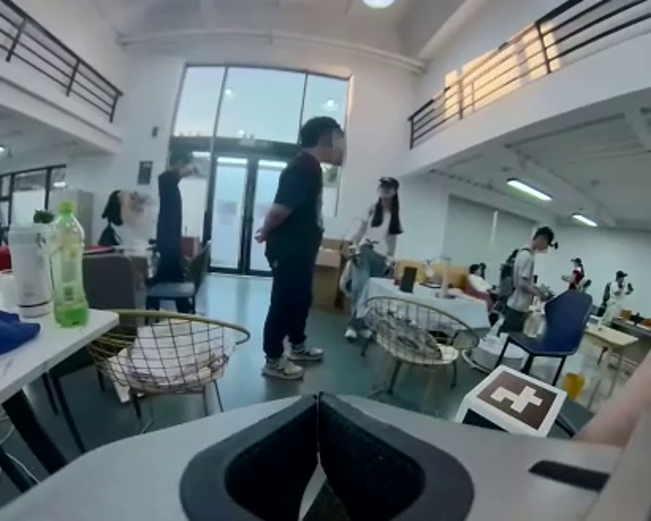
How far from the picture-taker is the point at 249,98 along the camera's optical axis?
13.187 ft

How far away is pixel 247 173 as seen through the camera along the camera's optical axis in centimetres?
422.9

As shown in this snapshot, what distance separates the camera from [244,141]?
412.6 centimetres

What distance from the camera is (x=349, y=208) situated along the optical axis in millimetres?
4374

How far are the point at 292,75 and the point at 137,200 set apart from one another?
3.792 metres

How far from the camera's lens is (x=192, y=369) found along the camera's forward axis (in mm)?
607

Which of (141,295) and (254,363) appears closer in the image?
(254,363)

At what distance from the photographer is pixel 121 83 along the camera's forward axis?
127.27 inches

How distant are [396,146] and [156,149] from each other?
453.0 cm

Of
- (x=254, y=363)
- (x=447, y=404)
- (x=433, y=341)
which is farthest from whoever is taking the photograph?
(x=254, y=363)

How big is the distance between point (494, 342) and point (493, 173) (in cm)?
340.7

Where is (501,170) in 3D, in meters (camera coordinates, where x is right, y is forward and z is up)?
(3.035, 3.563, 1.585)

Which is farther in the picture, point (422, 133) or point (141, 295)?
point (422, 133)

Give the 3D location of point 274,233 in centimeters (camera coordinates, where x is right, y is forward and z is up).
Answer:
(-28.7, 134.4, 15.6)

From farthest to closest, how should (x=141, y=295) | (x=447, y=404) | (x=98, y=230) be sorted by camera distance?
(x=98, y=230)
(x=141, y=295)
(x=447, y=404)

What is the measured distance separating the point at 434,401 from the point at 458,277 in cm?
405.2

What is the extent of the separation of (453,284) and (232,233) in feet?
15.072

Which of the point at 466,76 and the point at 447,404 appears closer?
the point at 447,404

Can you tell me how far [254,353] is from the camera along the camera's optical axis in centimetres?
170.2

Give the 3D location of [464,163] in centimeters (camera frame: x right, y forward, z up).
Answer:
(245.4, 381.3, 171.6)

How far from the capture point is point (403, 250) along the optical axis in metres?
4.616

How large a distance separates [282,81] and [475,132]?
3.586 m

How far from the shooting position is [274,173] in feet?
14.169
